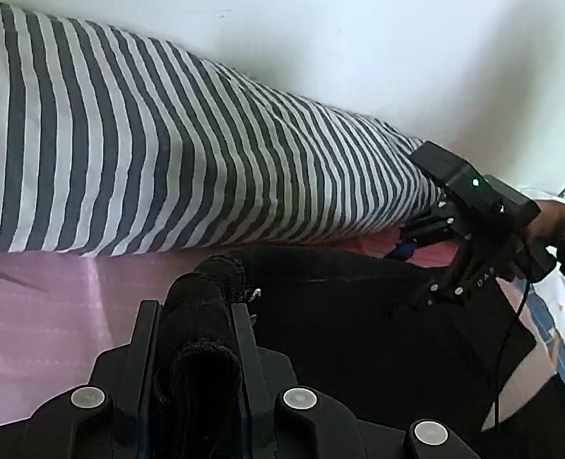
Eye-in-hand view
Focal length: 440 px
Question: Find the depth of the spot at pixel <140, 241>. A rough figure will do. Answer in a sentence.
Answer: The z-distance from the camera to the spot at pixel <140, 241> is 10in.

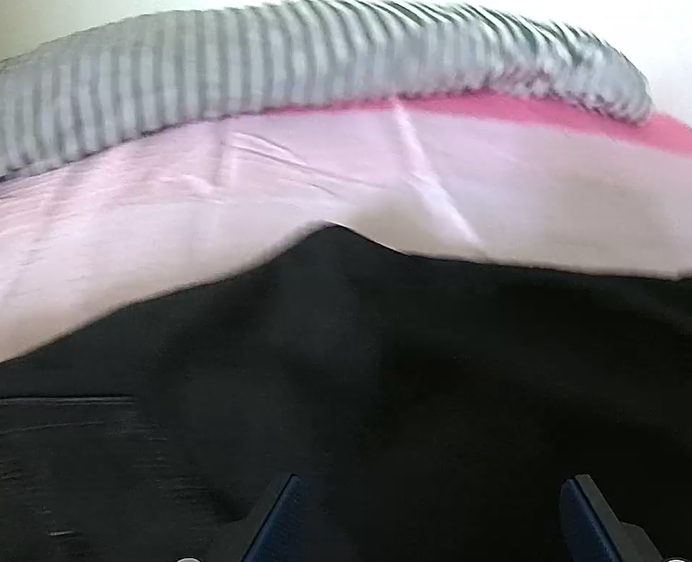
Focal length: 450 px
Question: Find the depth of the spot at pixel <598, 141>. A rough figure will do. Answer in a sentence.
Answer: The z-distance from the camera to the spot at pixel <598, 141> is 16in.

